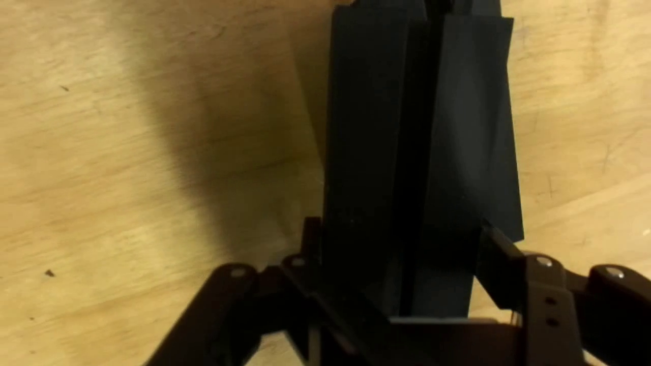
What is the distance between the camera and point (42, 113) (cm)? 17.7
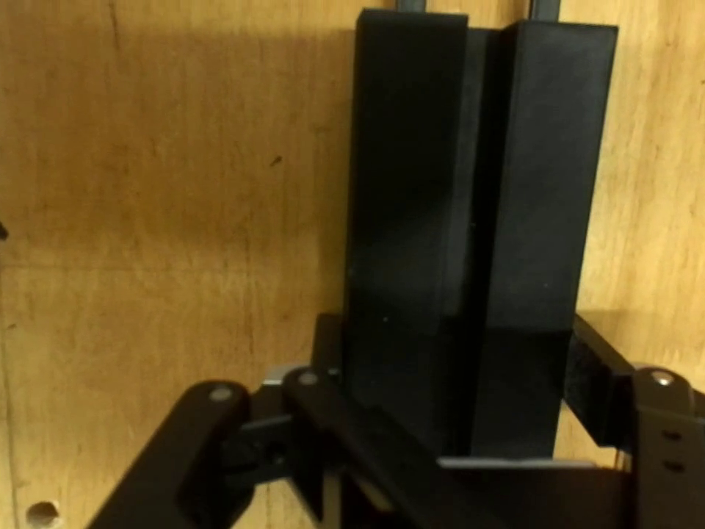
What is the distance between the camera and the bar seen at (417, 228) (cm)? 13.9
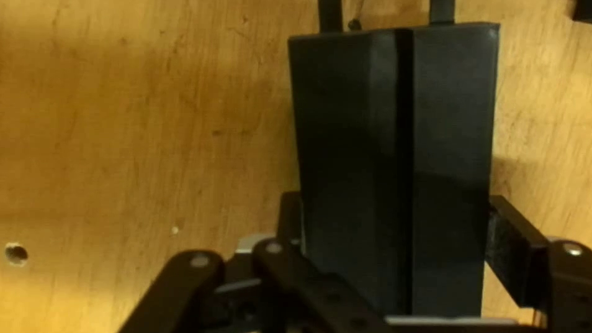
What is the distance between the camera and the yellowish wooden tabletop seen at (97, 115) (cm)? 17.8
